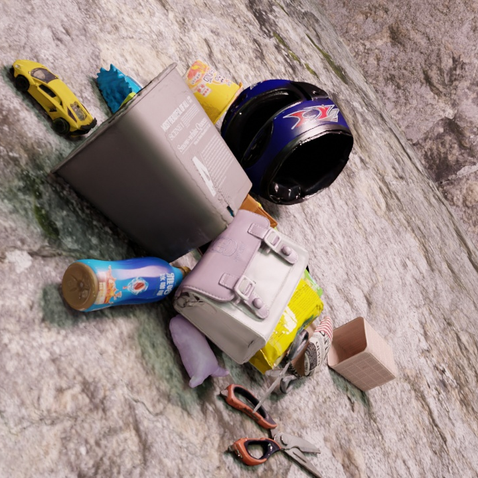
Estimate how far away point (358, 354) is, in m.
1.131
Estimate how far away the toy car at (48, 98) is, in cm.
94.7
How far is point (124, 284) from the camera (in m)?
0.796
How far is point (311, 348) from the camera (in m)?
1.053
